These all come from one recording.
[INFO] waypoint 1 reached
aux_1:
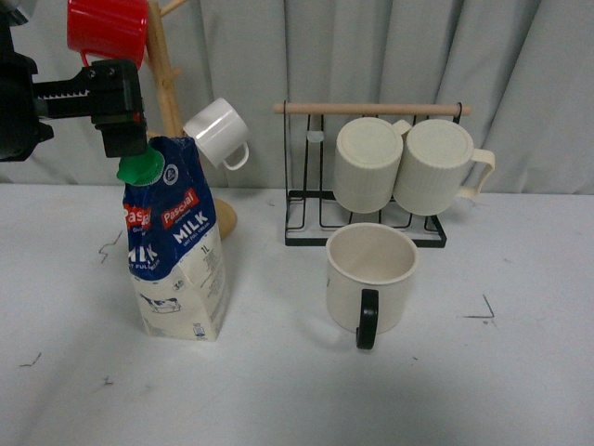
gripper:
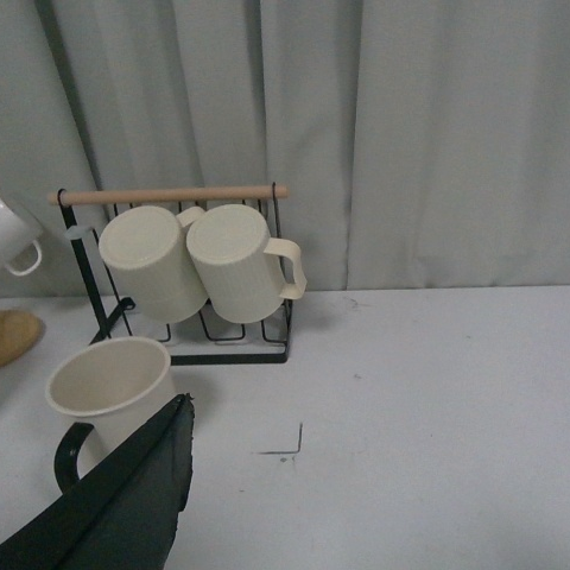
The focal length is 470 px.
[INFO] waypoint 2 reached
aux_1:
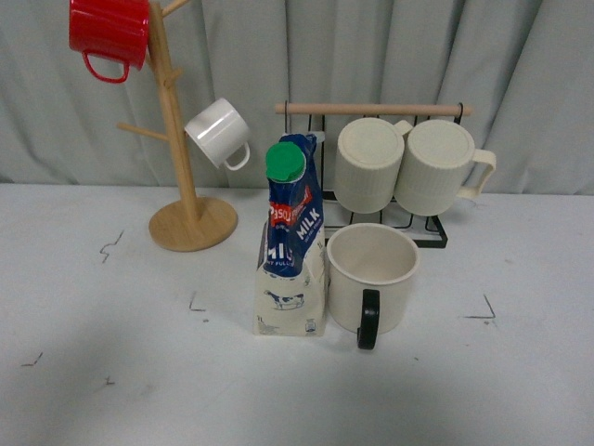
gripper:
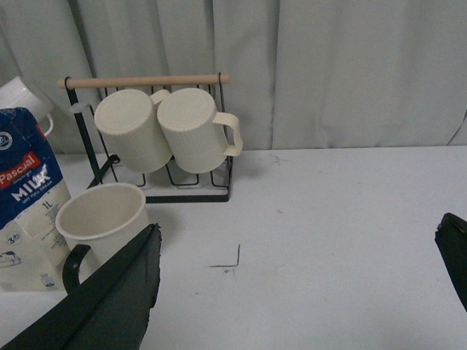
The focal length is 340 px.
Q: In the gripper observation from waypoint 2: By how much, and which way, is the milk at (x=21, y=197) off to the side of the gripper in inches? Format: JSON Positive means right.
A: {"right_in": -9.4}
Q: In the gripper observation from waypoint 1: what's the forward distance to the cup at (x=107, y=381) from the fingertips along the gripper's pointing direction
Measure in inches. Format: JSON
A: {"estimate_in": 9.5}
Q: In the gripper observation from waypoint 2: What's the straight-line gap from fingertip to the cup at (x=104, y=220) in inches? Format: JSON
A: {"estimate_in": 15.1}
